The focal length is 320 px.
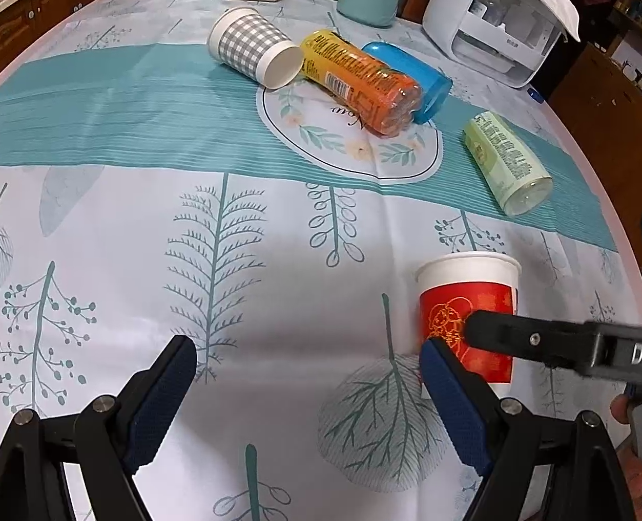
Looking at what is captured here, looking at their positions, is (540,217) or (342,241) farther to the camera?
(540,217)

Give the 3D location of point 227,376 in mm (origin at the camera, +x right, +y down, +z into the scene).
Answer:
(-50, 62, 156)

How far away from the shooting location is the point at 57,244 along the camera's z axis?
0.157 meters

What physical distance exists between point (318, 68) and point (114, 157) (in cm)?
20.6

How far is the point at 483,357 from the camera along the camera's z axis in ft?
0.459

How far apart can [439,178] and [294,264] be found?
17.4cm

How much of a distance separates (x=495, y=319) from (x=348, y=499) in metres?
0.124

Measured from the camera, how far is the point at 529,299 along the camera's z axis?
24.2 cm

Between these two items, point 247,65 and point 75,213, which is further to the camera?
point 247,65

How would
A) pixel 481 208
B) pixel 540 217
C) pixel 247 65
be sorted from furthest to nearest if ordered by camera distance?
pixel 540 217
pixel 481 208
pixel 247 65

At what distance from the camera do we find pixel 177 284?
171 millimetres

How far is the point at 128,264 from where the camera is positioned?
0.168 meters

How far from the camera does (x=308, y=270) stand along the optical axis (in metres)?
0.199

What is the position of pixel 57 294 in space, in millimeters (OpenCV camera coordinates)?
(-162, 22, 144)

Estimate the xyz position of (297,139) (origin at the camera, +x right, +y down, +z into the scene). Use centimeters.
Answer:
(-1.9, -10.3, 25.4)

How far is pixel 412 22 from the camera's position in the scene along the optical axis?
569 mm

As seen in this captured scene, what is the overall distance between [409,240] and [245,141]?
5.98 inches

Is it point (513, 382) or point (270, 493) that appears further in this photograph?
point (513, 382)

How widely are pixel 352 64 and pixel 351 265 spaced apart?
190 mm

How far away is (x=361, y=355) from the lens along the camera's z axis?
18.1cm

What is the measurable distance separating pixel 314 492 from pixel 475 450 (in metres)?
0.112

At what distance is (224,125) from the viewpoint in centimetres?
24.2

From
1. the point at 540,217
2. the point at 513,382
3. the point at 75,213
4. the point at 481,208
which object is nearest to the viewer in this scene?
the point at 75,213
